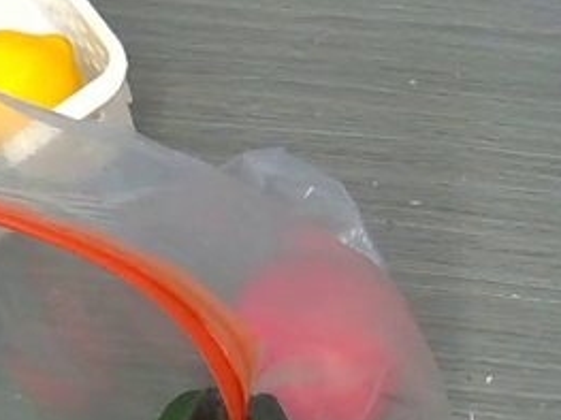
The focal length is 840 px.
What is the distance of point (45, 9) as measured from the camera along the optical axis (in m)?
0.436

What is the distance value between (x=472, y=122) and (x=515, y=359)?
0.120 metres

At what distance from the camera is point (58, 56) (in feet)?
1.261

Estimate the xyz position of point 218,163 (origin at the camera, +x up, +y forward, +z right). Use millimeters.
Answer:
(22, 421, -31)

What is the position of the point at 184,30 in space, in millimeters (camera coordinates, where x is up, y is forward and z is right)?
(92, 447, -50)

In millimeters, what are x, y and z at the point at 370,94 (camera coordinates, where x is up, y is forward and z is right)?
(56, 433, 45)

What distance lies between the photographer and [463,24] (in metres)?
0.445

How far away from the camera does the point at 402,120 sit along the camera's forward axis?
1.402ft

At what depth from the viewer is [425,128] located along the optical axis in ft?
1.397

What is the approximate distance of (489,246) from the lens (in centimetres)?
40.4

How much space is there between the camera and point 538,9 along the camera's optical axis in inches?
17.60

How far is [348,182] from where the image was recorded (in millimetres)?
417

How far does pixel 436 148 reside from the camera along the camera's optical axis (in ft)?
1.385
